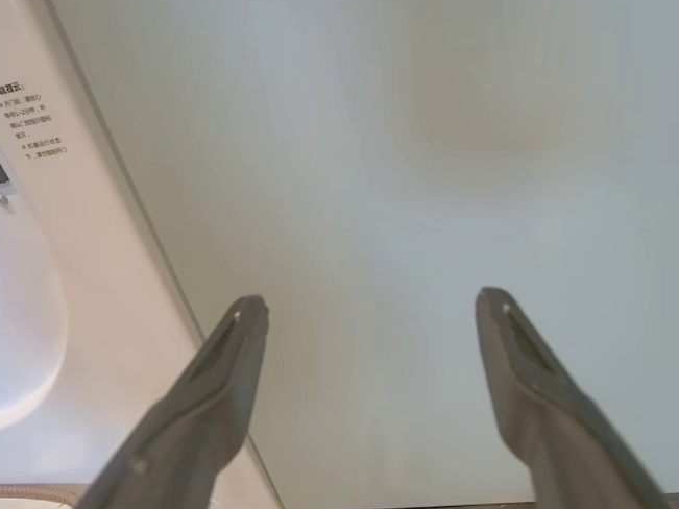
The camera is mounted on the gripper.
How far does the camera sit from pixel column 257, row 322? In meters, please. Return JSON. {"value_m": 0.097}
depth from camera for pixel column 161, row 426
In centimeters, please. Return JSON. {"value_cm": 7.6}
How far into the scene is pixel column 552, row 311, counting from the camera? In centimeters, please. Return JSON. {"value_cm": 35.4}
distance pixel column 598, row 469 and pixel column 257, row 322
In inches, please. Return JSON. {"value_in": 2.4}
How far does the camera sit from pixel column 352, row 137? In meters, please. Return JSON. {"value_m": 0.298}
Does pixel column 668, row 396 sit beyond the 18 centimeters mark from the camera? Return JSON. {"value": true}
